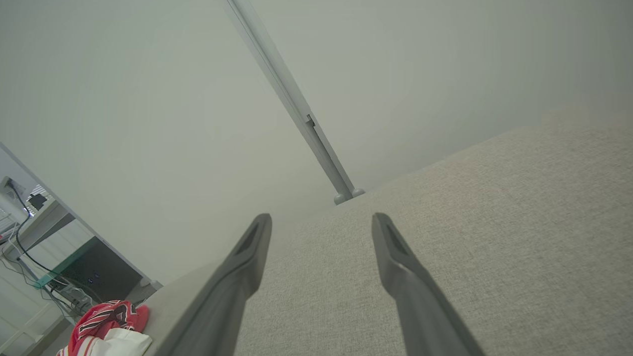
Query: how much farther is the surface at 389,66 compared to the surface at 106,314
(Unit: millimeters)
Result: 203
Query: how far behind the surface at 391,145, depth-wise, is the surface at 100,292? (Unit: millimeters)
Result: 889
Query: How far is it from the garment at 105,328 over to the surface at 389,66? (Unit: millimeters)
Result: 778
